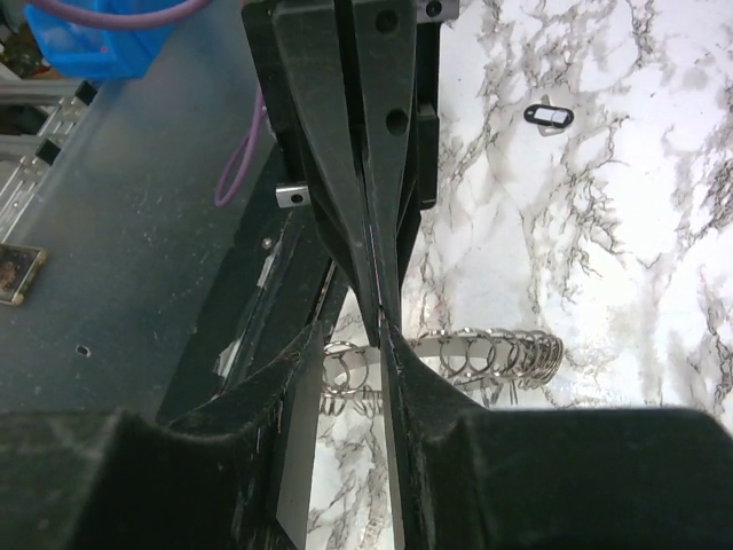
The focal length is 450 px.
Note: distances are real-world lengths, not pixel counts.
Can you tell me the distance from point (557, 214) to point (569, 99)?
0.137 meters

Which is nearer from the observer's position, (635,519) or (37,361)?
(635,519)

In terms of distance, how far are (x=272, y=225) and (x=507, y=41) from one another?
0.339 m

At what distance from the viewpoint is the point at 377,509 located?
34.9 cm

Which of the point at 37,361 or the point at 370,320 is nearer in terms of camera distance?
the point at 370,320

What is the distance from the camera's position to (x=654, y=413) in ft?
0.114

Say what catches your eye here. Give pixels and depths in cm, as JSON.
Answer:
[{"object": "black tag", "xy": [549, 116], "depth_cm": 44.7}]

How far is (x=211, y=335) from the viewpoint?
0.459 metres

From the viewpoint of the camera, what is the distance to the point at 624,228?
15.02 inches

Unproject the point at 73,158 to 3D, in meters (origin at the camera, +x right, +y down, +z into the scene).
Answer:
(-0.443, -0.178, 0.666)

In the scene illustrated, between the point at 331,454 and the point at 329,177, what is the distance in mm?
282

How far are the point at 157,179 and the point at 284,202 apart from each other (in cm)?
44.7

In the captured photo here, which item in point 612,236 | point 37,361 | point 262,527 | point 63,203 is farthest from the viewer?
point 63,203

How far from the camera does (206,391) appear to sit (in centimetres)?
43.4

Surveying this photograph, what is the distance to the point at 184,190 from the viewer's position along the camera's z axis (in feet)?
1.843

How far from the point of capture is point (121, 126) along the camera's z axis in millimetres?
663

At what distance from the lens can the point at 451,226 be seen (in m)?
0.432

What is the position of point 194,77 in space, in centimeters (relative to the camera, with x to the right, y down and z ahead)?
(-25.9, -29.5, 65.8)
